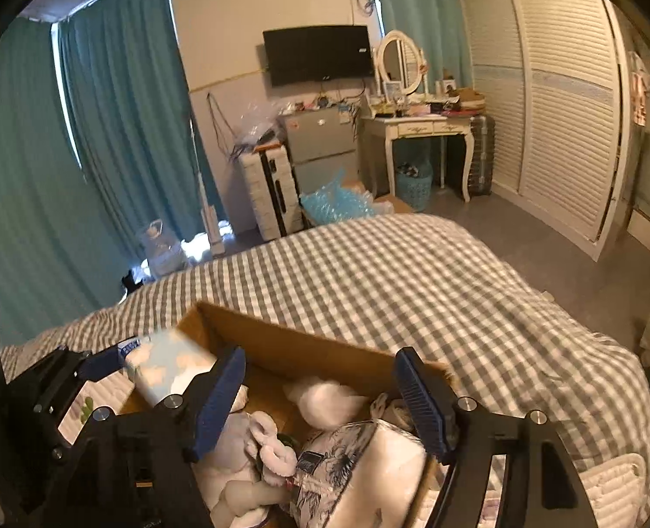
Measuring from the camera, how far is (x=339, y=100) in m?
1.630

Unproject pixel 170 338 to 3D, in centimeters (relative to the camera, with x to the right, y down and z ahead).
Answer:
(-11.1, 5.2, 16.4)

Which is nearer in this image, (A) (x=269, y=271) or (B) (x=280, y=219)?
(A) (x=269, y=271)

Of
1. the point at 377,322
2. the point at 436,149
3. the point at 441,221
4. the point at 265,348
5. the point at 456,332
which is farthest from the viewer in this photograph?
the point at 436,149

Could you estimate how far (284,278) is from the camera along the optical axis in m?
0.394

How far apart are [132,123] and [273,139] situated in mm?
1090

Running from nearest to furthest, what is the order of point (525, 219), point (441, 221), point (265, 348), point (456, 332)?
point (265, 348)
point (456, 332)
point (441, 221)
point (525, 219)

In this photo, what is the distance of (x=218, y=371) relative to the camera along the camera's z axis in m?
0.088

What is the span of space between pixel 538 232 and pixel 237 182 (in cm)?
220.4

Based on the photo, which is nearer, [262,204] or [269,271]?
[269,271]

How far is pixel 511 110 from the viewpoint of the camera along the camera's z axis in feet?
4.844

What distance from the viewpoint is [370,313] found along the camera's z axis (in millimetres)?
315

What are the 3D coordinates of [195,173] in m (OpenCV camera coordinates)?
(-0.925, -0.663, 1.695)

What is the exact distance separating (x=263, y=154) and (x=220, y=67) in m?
0.785

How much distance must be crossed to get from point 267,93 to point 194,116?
522mm

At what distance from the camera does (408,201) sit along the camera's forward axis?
1.776 meters

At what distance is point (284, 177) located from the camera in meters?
1.492

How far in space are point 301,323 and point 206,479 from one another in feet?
0.694

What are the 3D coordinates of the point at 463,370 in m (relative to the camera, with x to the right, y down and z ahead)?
(0.141, 0.106, 0.230)

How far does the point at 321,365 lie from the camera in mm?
207

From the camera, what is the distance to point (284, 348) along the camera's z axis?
213 millimetres

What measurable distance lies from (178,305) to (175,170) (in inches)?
67.65

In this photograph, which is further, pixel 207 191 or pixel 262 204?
pixel 207 191
